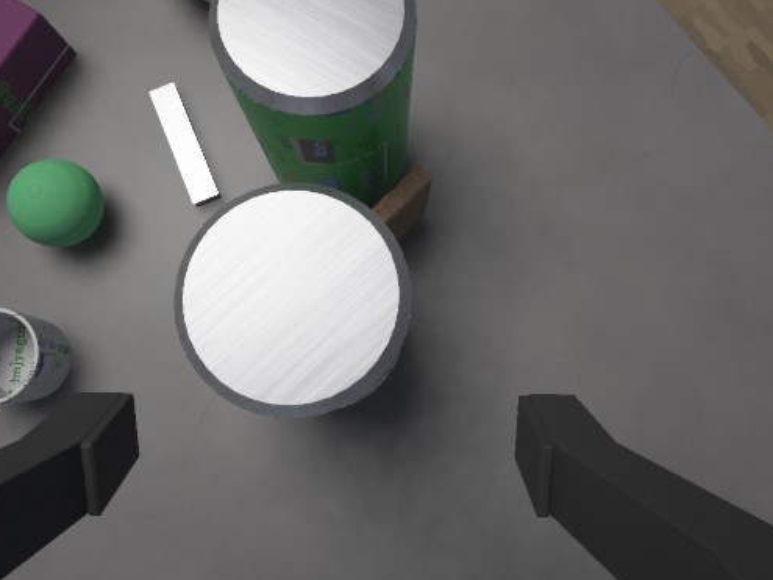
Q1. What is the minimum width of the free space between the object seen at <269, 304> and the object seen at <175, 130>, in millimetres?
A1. 45 millimetres

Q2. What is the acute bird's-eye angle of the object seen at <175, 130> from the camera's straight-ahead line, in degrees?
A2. 24 degrees

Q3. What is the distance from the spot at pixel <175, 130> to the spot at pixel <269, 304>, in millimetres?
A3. 158 millimetres

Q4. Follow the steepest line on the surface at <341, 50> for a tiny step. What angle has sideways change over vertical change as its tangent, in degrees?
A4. 90 degrees

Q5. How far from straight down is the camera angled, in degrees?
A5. 9 degrees

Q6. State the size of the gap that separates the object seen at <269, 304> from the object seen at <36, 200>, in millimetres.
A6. 76 millimetres

